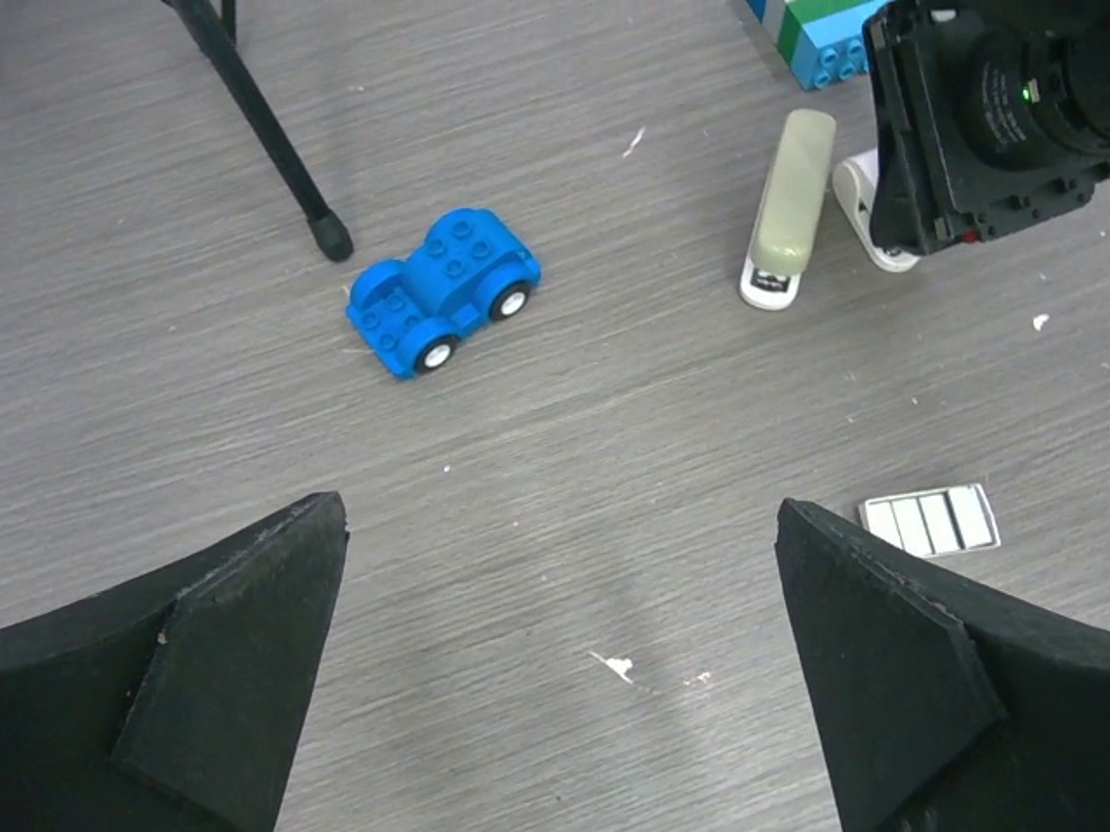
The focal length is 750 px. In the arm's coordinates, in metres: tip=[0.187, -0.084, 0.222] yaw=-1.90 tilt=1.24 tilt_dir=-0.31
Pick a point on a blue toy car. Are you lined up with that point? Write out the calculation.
Blue toy car: pixel (427, 299)
Where the gripper would land, going straight down: (591, 620)
Error right in the picture ≈ -0.079 m
Error up in the picture ≈ 0.153 m
Picture right, in the arm's axes = (cos(yaw), sin(yaw)) = (cos(-1.90), sin(-1.90)) = (-0.323, -0.946)
Picture up, in the arm's axes = (-sin(yaw), cos(yaw)) = (0.946, -0.323)
Move = error right × picture right + error up × picture up = -0.079 × (-0.323, -0.946) + 0.153 × (0.946, -0.323) = (0.170, 0.025) m
Goal = tip + move = (0.187, -0.084) + (0.170, 0.025) = (0.357, -0.059) m
Length of the move = √(0.170² + 0.025²) = 0.172 m
Lined up (within 0.02 m)? 0.172 ≥ 0.02, so no
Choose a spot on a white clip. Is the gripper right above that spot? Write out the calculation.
White clip: pixel (855, 174)
Where the gripper would land, going straight down: (591, 620)
Error right in the picture ≈ 0.143 m
Error up in the picture ≈ 0.223 m
Picture right, in the arm's axes = (cos(yaw), sin(yaw)) = (cos(-1.90), sin(-1.90)) = (-0.323, -0.946)
Picture up, in the arm's axes = (-sin(yaw), cos(yaw)) = (0.946, -0.323)
Move = error right × picture right + error up × picture up = 0.143 × (-0.323, -0.946) + 0.223 × (0.946, -0.323) = (0.165, -0.207) m
Goal = tip + move = (0.187, -0.084) + (0.165, -0.207) = (0.352, -0.291) m
Length of the move = √(0.165² + (-0.207)²) = 0.265 m
Lined up (within 0.02 m)? 0.265 ≥ 0.02, so no
